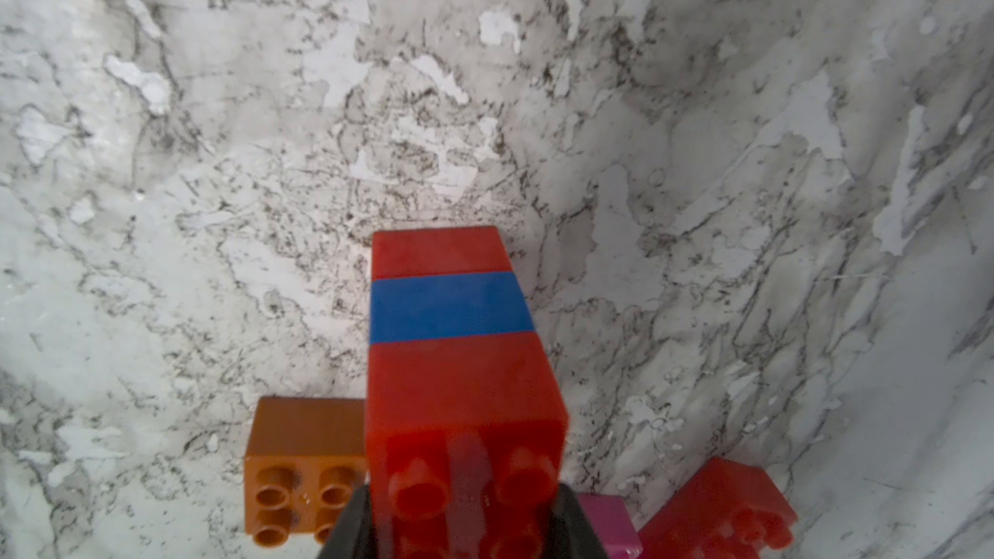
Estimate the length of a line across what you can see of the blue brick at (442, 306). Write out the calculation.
Real span ≈ 3.1 cm
Edge pixels: (370, 312), (525, 300)
Span in pixels = √((525 − 370)² + (312 − 300)²) = 155 px
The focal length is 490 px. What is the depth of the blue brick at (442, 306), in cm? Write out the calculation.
Distance = focal length × real span ÷ span in pixels = 490 × 3.1 ÷ 155 = 9.8 cm
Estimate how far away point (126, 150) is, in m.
0.101
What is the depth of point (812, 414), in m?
0.188
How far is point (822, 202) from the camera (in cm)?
14.0
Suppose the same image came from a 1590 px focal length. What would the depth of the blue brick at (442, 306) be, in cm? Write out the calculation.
Distance = focal length × real span ÷ span in pixels = 1590 × 3.1 ÷ 155 = 31.8 cm
